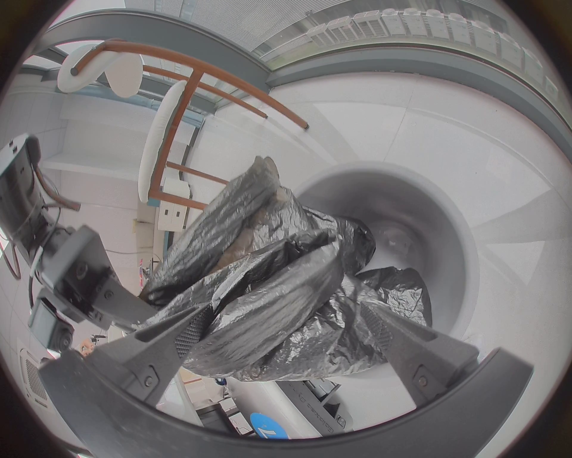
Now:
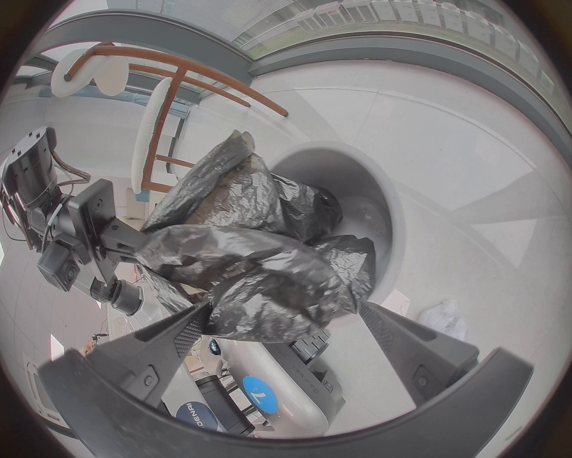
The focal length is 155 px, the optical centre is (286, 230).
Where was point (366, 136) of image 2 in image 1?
[396, 155]
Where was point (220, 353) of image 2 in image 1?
[225, 384]
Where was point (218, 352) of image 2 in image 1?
[224, 384]
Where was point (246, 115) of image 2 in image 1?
[262, 128]
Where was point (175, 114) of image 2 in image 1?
[189, 122]
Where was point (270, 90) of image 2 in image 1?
[287, 102]
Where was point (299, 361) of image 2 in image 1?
[312, 397]
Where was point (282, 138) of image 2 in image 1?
[302, 153]
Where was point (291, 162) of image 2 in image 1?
[328, 186]
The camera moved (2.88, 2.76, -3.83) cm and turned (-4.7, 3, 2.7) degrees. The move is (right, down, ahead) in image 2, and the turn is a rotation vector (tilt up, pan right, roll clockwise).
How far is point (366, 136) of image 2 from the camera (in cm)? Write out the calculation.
Match in image 1: (396, 155)
Lens distortion: too large to triangulate
Depth by eye ≈ 32.2 cm
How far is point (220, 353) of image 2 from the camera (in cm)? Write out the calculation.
Match in image 1: (225, 384)
Lens distortion: too large to triangulate
Depth by eye ≈ 30.2 cm
